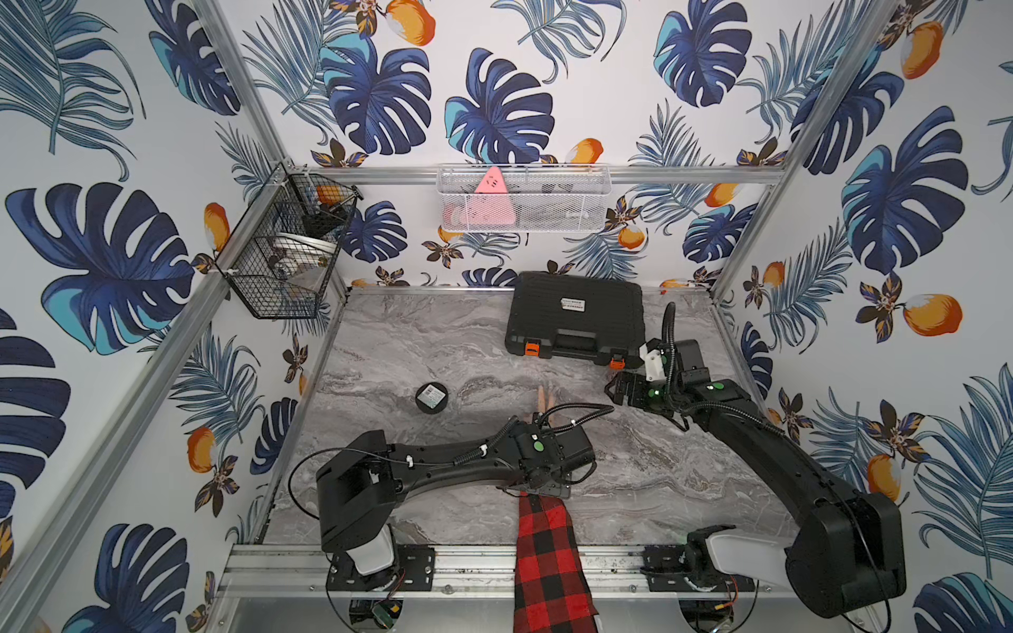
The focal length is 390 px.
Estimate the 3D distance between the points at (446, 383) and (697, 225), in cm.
81.4
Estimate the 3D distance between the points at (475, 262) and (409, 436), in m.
0.548
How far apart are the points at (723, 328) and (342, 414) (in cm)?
110.3
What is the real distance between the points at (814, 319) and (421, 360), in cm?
94.2
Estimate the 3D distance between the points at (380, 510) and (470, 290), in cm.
94.3
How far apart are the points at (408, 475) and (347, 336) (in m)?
0.787
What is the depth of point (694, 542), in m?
0.687
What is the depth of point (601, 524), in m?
0.820
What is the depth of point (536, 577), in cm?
73.2
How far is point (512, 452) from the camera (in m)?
0.540
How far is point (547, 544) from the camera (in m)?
0.758
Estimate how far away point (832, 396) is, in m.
0.818
